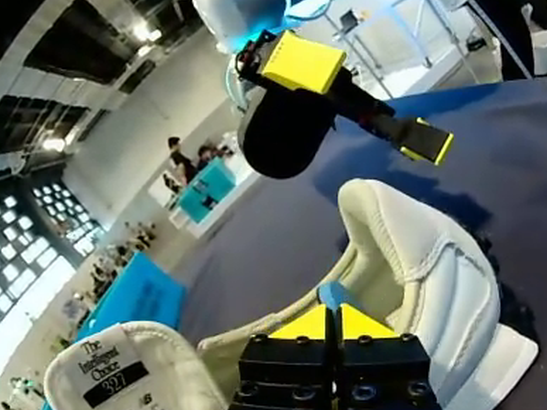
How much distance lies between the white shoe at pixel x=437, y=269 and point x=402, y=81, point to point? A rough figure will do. 3.2 m
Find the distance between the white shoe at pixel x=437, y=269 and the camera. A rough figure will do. 0.1 m
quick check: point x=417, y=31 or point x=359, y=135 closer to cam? point x=359, y=135
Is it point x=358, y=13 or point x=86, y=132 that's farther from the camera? point x=86, y=132
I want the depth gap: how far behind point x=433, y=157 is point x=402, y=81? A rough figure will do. 2.6 m
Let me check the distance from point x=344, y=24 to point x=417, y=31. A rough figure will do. 0.9 m
